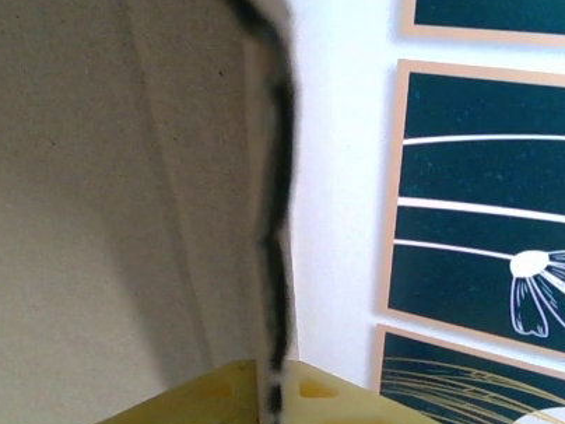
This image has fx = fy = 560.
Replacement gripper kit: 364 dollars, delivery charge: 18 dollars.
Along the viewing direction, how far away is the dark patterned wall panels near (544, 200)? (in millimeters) about 524 mm
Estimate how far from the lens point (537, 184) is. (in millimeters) about 516 mm
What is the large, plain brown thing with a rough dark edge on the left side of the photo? It looks like a piece of cardboard, seen close up.
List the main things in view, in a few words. Brown cardboard, framed dark pictures, pale wall, yellow gripper fingers
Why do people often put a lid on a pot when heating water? A lid keeps the heat in, so the water boils faster.
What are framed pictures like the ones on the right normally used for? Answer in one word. Decoration
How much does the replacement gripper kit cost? 364 dollars
